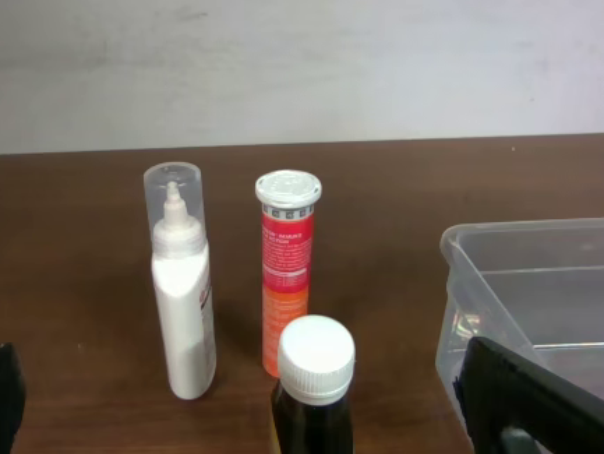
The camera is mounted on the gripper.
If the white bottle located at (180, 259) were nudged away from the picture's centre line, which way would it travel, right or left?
Left

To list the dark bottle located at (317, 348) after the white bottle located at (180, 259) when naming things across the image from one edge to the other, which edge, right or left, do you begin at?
Left

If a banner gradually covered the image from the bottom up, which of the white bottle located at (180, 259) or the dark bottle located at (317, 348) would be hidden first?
The dark bottle

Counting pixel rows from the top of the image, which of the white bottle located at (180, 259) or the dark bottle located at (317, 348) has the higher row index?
The dark bottle

